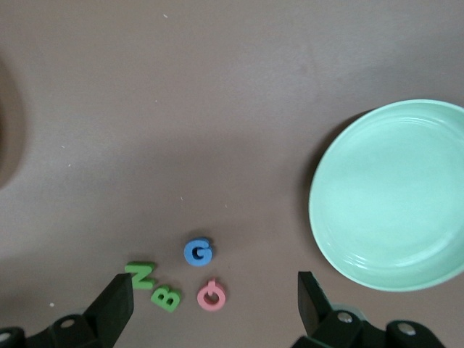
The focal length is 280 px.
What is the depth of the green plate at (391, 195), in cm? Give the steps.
Actual size ≈ 19.5 cm
Edges: (386, 105), (386, 291)
Size in the image = 291 - 105 = 186 px
Distance from the camera = focal length · actual size / size in the image = 280 · 19.5 / 186 = 29.4 cm
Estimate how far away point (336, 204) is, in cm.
30.3
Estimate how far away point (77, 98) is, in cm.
28.8
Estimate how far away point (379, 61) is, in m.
0.277
